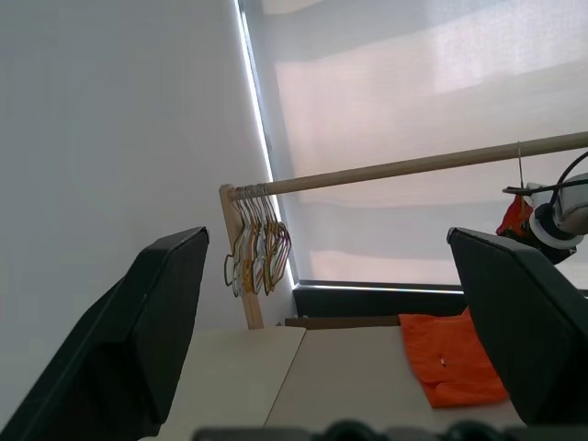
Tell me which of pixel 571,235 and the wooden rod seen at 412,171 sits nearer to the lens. pixel 571,235
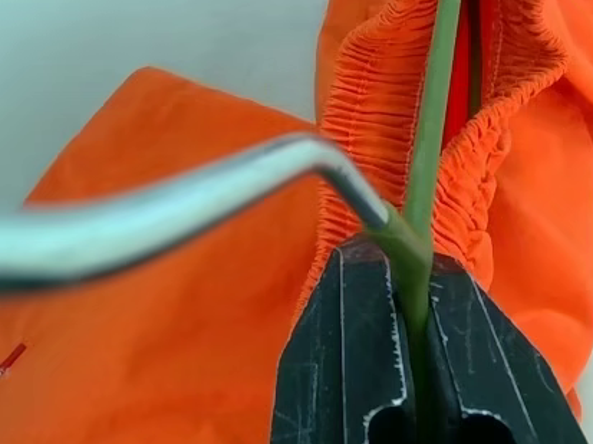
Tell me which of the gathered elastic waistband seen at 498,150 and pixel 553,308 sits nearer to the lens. gathered elastic waistband seen at 498,150
